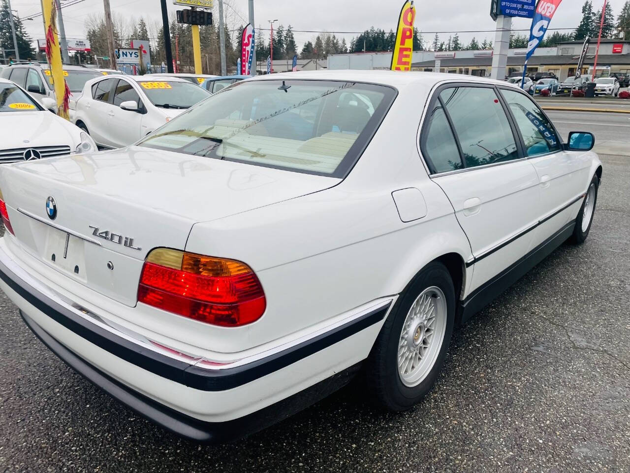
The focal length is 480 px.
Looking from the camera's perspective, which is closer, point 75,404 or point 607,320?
point 75,404

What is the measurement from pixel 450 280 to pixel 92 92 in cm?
891

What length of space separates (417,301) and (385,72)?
1.31 meters

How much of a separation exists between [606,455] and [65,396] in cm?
257

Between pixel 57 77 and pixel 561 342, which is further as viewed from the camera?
pixel 57 77

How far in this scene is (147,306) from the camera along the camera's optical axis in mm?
1647

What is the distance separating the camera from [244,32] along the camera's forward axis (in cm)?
1980

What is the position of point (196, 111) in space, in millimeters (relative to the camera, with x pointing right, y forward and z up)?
(-726, 2943, 768)

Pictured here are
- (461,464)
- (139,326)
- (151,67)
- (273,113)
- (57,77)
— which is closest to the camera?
(139,326)

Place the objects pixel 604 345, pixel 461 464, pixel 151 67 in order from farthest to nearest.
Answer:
pixel 151 67 → pixel 604 345 → pixel 461 464

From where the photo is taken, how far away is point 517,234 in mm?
3016

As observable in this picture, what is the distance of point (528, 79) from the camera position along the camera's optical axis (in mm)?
46000

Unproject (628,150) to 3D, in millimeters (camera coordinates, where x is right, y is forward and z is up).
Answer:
(7310, 11195, 2016)

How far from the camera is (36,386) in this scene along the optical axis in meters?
2.50

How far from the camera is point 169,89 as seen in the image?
8.52m

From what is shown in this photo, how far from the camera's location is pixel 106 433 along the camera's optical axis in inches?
85.7

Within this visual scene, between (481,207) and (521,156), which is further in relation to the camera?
(521,156)

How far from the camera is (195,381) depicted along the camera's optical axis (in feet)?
4.86

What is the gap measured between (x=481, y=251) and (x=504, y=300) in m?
1.30

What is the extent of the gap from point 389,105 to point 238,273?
1.19 metres

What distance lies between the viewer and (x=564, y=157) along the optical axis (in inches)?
148

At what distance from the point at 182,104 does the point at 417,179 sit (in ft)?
23.3

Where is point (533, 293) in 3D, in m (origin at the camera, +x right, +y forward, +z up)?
(1.73, 3.79, -0.45)
